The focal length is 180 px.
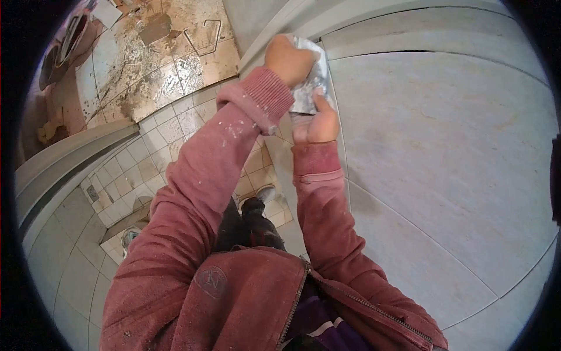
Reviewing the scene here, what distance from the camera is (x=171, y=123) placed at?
79.3 cm

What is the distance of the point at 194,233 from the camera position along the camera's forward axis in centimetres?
17.4

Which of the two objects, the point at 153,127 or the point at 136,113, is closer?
the point at 136,113

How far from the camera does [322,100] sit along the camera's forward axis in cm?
24.7

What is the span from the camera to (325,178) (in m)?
0.252

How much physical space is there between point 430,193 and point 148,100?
3.599 feet

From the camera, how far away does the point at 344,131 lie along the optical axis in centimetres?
31.8

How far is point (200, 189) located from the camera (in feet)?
0.631

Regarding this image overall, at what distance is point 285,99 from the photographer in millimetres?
198

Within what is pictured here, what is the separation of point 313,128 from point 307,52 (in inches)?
4.27

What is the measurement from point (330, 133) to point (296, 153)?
57 millimetres

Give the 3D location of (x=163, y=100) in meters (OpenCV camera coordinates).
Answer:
(-0.639, -0.397, 0.677)

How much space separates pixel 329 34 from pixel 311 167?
8.57 inches

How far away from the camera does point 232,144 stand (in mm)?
198

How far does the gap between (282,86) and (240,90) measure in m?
0.049

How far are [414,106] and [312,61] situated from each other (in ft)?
0.461

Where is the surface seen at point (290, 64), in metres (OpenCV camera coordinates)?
(0.001, -0.141, 0.188)

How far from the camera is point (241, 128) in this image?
0.636 ft

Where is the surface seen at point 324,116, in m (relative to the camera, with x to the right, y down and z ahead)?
(0.049, -0.089, 0.239)
